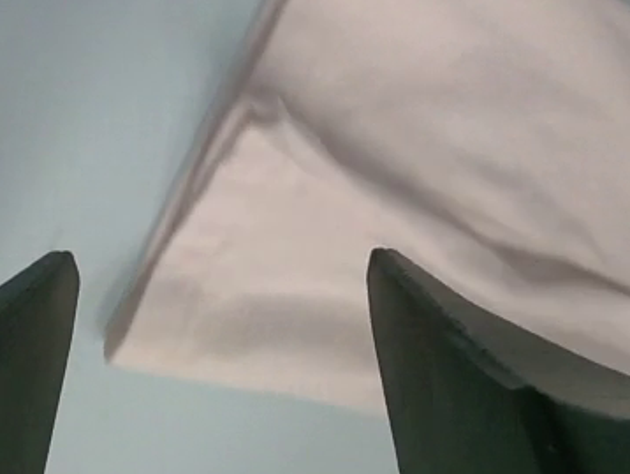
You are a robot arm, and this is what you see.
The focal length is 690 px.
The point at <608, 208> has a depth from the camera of 34 centimeters.
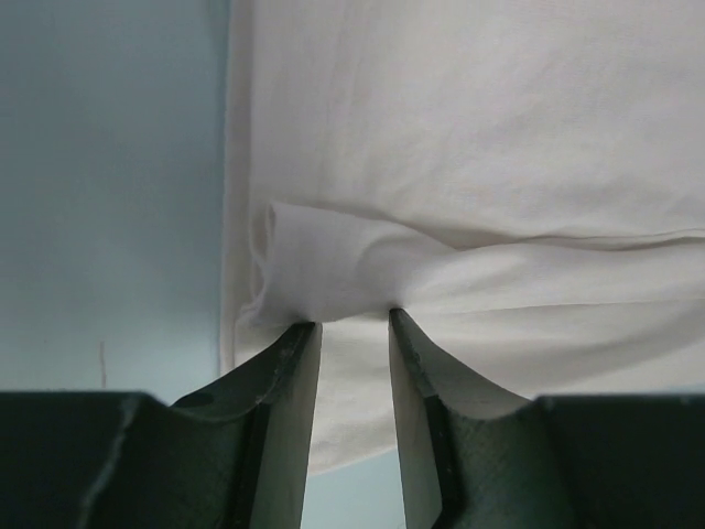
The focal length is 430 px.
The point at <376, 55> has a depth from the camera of 11 centimeters.
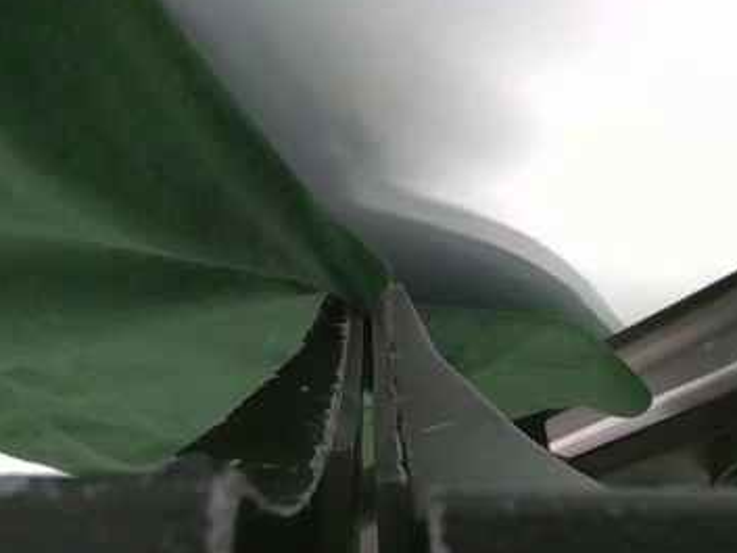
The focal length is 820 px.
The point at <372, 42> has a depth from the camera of 16 centimeters.
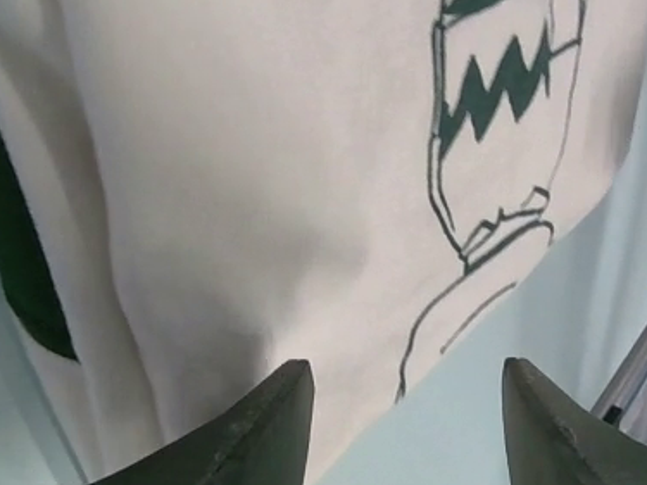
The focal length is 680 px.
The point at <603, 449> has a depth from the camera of 9 centimeters.
